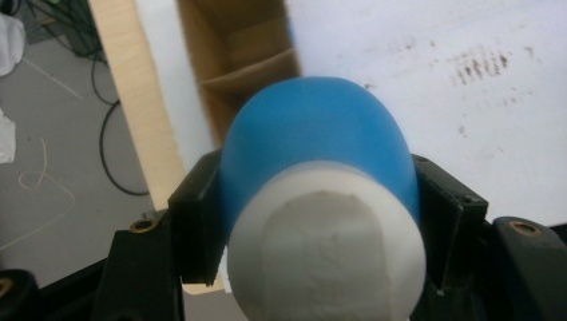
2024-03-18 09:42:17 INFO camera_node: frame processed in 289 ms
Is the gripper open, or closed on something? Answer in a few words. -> Closed on an object
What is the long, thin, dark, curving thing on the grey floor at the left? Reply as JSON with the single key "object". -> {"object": "cable"}
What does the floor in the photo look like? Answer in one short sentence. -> The floor is plain and grey.
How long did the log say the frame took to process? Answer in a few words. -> 289 ms
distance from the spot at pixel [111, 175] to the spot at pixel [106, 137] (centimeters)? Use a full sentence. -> The spot at pixel [111, 175] and the spot at pixel [106, 137] are 16.4 centimetres apart.
